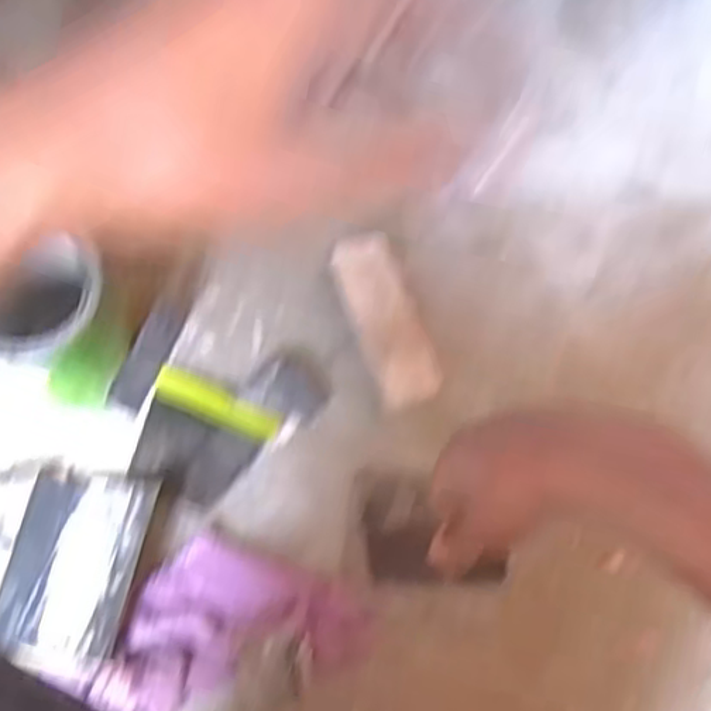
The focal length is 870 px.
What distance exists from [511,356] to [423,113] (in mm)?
218

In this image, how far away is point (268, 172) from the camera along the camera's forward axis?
266 mm

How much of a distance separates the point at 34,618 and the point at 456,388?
1.229 feet

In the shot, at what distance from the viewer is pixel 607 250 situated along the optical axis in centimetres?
74.9

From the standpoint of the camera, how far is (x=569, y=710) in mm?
612

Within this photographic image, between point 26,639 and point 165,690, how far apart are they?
0.116m

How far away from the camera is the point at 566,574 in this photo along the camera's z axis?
0.643 meters

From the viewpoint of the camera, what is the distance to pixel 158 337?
0.708 metres

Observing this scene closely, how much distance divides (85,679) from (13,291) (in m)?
0.288

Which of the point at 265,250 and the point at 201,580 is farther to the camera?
the point at 265,250

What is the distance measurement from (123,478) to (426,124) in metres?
0.387

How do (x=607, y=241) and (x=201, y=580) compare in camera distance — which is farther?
(x=607, y=241)

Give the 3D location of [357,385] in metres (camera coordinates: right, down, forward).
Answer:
(0.002, 0.028, 0.718)

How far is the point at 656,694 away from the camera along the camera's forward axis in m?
0.609

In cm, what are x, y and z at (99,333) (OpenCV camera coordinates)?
(-18.2, -1.2, 63.2)

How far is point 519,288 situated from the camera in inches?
29.15

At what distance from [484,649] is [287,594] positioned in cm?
15.7

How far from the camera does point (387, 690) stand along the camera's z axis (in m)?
0.621

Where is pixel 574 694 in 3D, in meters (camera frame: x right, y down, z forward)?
(0.165, 0.255, 0.616)

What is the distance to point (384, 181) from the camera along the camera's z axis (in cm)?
75.5
